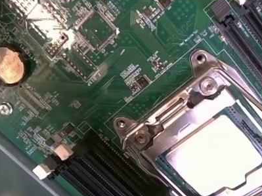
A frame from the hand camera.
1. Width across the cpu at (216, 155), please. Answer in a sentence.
Edge to edge, the cpu at (216, 155) spans 4.1 cm.
